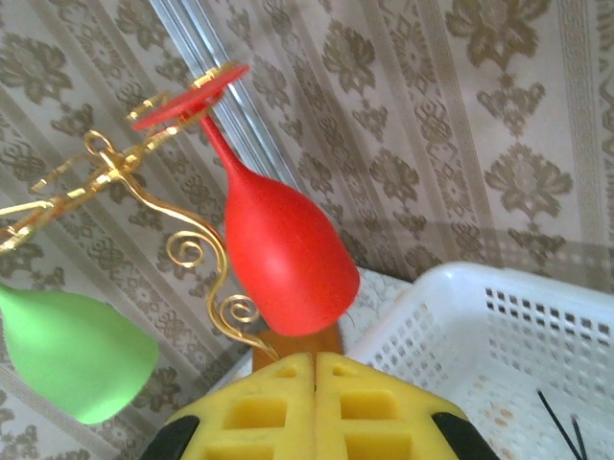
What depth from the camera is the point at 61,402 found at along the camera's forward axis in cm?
28.7

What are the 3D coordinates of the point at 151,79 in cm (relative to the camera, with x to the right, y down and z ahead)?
(-20.0, -19.0, 46.9)

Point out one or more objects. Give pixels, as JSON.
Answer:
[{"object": "green glass", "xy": [72, 356]}, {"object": "red glass", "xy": [283, 249]}]

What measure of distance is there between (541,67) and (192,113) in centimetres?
22.6

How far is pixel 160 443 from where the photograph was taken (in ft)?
0.19

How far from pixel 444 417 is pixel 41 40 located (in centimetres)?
51.5

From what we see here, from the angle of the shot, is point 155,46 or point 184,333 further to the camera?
point 184,333

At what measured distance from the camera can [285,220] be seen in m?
0.24

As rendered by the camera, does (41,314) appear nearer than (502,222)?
Yes

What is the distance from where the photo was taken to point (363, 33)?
32.6 cm

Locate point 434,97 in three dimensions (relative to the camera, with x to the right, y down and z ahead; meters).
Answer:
(0.106, -0.113, 0.318)

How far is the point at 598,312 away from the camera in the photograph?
0.831 ft

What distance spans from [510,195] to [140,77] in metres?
0.44

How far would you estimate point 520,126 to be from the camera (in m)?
0.28

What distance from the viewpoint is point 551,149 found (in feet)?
0.90

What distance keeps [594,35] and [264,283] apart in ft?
0.81

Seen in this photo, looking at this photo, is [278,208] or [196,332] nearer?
[278,208]

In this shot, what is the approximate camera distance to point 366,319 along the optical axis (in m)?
0.48
